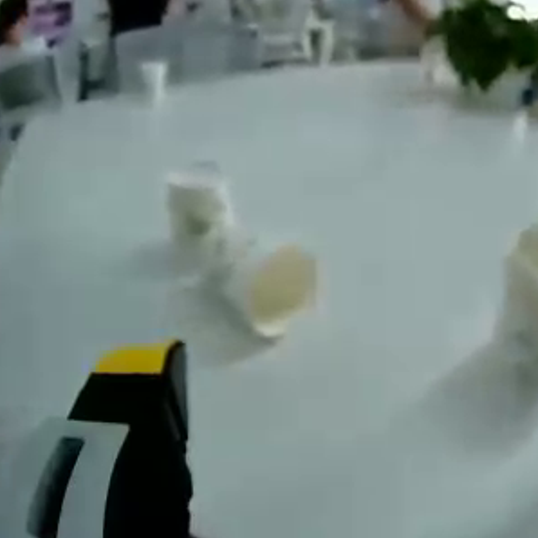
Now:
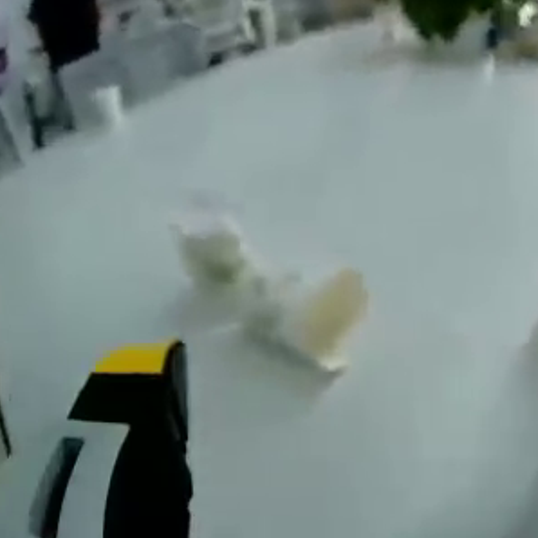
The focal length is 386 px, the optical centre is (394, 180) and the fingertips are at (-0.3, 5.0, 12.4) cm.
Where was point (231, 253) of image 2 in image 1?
[210, 213]
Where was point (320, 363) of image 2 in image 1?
[256, 327]
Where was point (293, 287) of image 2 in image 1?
[247, 252]
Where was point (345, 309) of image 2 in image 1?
[291, 283]
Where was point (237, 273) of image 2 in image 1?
[207, 230]
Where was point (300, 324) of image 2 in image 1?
[246, 286]
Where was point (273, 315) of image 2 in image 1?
[224, 273]
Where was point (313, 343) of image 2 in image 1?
[254, 308]
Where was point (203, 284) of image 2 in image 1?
[180, 236]
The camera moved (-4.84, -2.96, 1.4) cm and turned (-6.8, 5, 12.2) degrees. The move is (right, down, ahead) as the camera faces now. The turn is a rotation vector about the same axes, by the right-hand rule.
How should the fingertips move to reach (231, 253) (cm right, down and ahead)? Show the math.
Match in image 1: (210, 213)
Lens distortion: significant, but it mostly cancels in the depth
Without the rotation = (210, 213) rotated by (6.8, -5, -12.2) degrees = (176, 211)
Parallax in x = 176 − 231 = -55 px
Pixels from centre = 176 − 394 = -218 px
Depth = (focal length × move right − pixels from centre × move ahead) / parallax = (386 × (-4.84) − (-218) × 1.4) / (-55) = (-1868.24 − (-305.2)) / (-55) = -1563.04 / (-55) = 28.4 cm
Right of the camera ≈ -13.0 cm
Down from the camera ≈ 5.9 cm
From the fingertips = (right, down, depth) − fingertips = (-13.0, 5.9, 28.4) − (-0.3, 5.0, 12.4) = (-12.7, 0.9, 16.0) cm
Between the fingers? no
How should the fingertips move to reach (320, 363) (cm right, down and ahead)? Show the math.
Match in image 1: (256, 327)
Lens distortion: significant, but it mostly cancels in the depth
Without the rotation = (256, 327) rotated by (6.8, -5, -12.2) degrees = (253, 309)
Parallax in x = 253 − 320 = -67 px
Pixels from centre = 253 − 394 = -141 px
Depth = (focal length × move right − pixels from centre × move ahead) / parallax = (386 × (-4.84) − (-141) × 1.4) / (-67) = (-1868.24 − (-197.4)) / (-67) = -1670.84 / (-67) = 24.9 cm
Right of the camera ≈ -5.3 cm
Down from the camera ≈ 13.1 cm
From the fingertips = (right, down, depth) − fingertips = (-5.3, 13.1, 24.9) − (-0.3, 5.0, 12.4) = (-5.0, 8.1, 12.5) cm
Between the fingers? no
